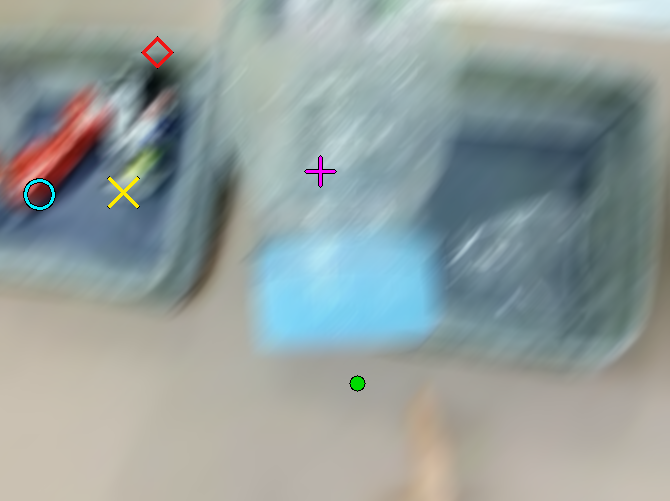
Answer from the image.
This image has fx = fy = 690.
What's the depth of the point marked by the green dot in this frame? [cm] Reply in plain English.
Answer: The camera is 56.4 cm from the point marked by the green dot.
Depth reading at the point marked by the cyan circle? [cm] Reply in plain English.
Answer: Looks like 64.0 cm.
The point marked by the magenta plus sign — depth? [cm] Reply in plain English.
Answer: Roughly 10.4 cm.
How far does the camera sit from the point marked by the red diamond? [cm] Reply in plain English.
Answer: It's roughly 59.6 cm from the lens.
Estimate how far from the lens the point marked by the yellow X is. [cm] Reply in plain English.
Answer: The point marked by the yellow X sits about 64.7 cm away.
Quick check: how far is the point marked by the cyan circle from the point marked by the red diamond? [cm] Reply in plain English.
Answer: I'd say 18.6 cm.
